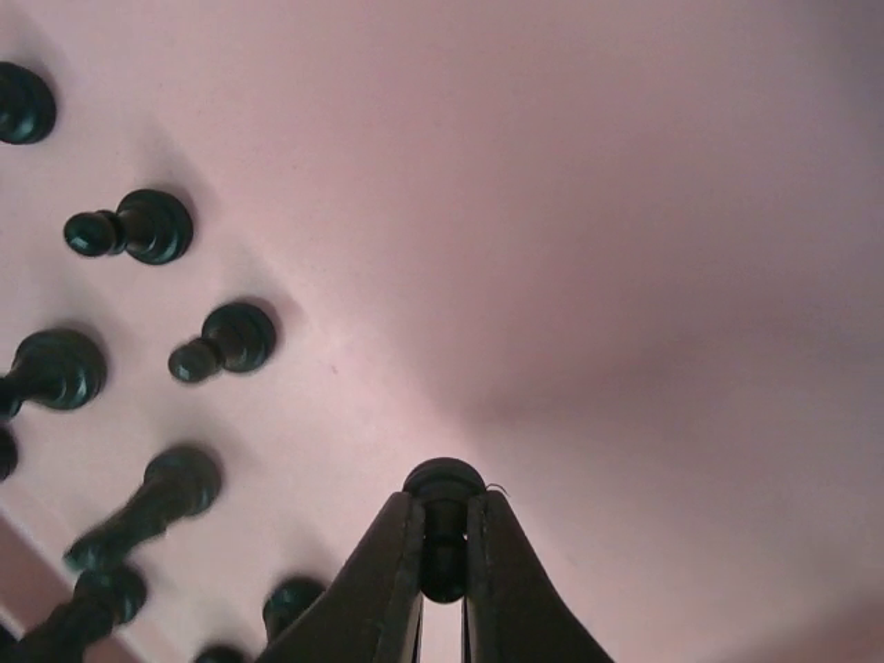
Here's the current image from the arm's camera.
Measured across, the black pawn @ (238, 339) comes to 1.3cm.
